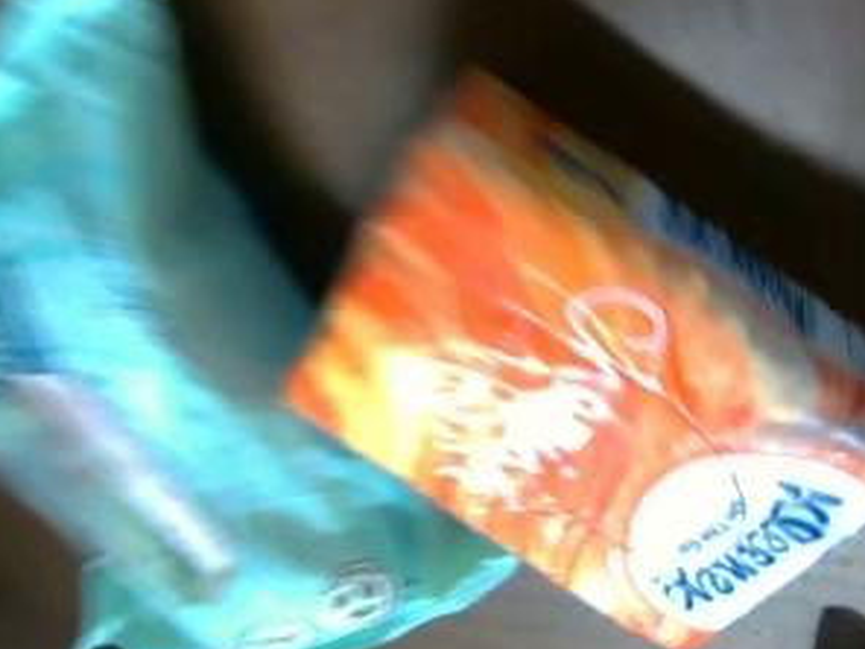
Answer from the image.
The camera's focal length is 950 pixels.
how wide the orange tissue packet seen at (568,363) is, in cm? 7.0
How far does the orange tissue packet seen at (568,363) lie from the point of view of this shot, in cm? 11.8
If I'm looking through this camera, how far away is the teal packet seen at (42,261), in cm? 12.4
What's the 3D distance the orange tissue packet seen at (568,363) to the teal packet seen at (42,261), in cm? 6.9
